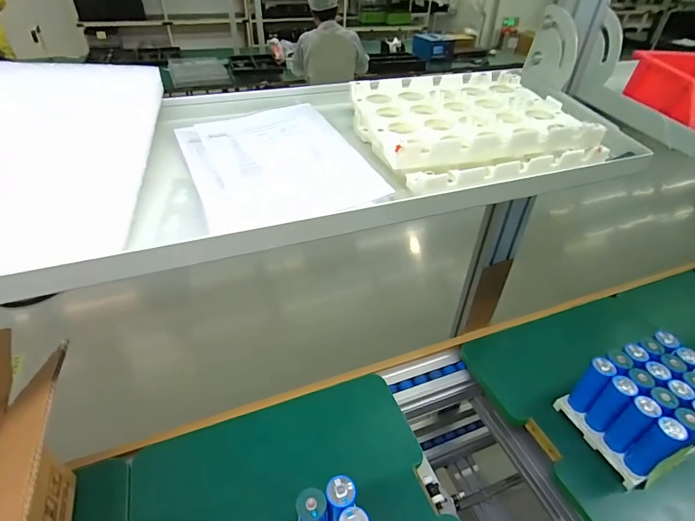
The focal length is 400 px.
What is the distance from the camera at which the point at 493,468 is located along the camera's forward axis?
119.9cm

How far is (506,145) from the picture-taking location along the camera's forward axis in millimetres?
407

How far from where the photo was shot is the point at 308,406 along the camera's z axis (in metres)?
0.809

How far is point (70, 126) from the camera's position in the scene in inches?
18.24

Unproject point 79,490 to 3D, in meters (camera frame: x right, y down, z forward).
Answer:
(-0.449, 0.384, 0.662)

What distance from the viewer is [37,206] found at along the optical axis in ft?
1.606

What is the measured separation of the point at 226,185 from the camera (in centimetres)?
39.4

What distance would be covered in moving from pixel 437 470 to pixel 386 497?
61.5 cm

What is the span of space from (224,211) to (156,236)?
6.3 centimetres

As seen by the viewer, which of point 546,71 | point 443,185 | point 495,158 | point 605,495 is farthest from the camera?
point 605,495

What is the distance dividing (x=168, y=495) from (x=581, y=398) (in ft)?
2.590

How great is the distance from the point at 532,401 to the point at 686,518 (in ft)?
0.933

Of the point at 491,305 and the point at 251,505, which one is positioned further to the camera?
the point at 491,305

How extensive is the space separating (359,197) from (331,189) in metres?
0.032

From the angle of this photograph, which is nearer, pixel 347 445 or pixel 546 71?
pixel 546 71

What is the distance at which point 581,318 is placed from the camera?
0.857 metres

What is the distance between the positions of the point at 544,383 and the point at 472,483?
0.545m

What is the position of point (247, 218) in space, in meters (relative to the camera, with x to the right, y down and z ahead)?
(-0.095, -0.040, 0.375)

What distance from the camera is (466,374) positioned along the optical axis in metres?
0.928

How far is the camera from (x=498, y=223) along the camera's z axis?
0.795m

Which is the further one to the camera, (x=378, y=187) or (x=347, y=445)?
(x=347, y=445)

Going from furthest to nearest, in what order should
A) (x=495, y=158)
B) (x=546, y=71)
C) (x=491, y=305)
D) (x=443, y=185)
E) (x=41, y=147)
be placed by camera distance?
(x=491, y=305), (x=546, y=71), (x=41, y=147), (x=495, y=158), (x=443, y=185)

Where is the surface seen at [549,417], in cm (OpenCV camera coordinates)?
(41.2, 32.0, 80.6)
